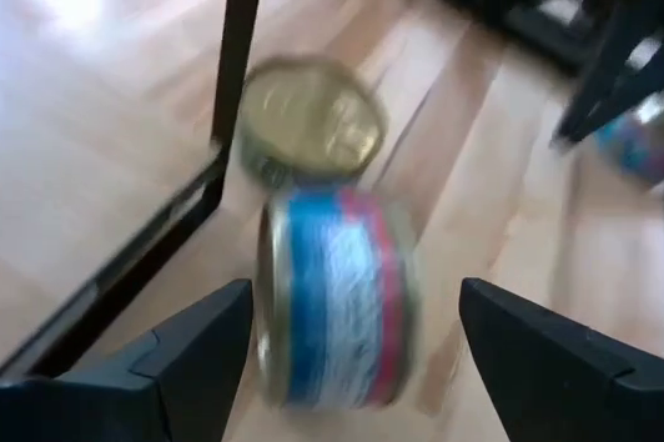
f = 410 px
* **the tin seen at (337, 291) sideways distance from gripper:** 0.6 centimetres to the left
* **camera-to-tin seen at (337, 291) distance:** 12.5 centimetres
